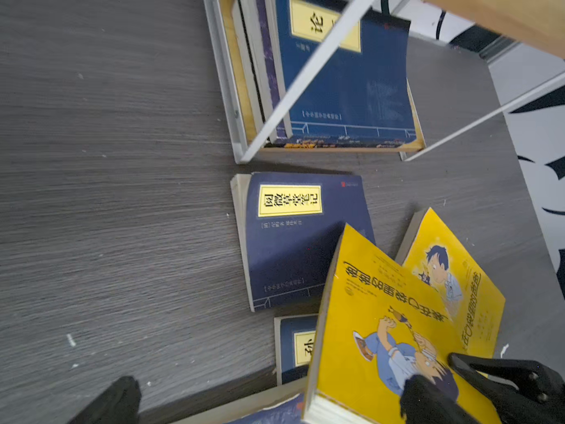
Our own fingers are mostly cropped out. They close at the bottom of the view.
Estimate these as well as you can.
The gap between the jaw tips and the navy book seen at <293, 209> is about 21.9 cm.
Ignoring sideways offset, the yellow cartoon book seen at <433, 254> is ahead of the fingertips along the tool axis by 27.6 cm.
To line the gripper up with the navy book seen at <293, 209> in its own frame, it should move 3.0 cm to the right and 2.2 cm down.
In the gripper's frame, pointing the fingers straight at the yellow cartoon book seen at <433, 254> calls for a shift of 23.7 cm to the right and 11.0 cm down.
